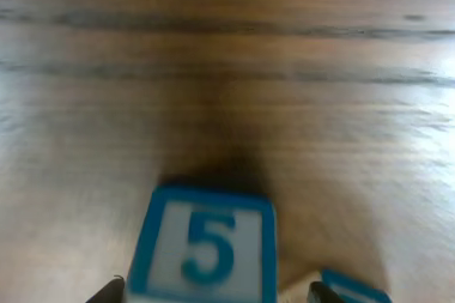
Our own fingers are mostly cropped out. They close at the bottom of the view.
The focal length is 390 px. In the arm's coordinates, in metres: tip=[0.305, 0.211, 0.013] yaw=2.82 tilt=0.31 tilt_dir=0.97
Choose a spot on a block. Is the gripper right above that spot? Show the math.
Block: pixel (201, 292)
Where the gripper would land: (214, 300)
Error right in the picture ≈ -0.002 m
Error up in the picture ≈ 0.021 m
Picture right, in the arm's axes = (cos(yaw), sin(yaw)) = (cos(2.82), sin(2.82)) = (-0.949, 0.316)
Picture up, in the arm's axes = (-sin(yaw), cos(yaw)) = (-0.316, -0.949)
Move = error right × picture right + error up × picture up = -0.002 × (-0.949, 0.316) + 0.021 × (-0.316, -0.949) = (-0.005, -0.021) m
Goal = tip + move = (0.305, 0.211) + (-0.005, -0.021) = (0.300, 0.190) m
Distance to move = √((-0.005)² + (-0.021)²) = 0.022 m
Lined up (within 0.02 m)? 0.022 ≥ 0.02, so no
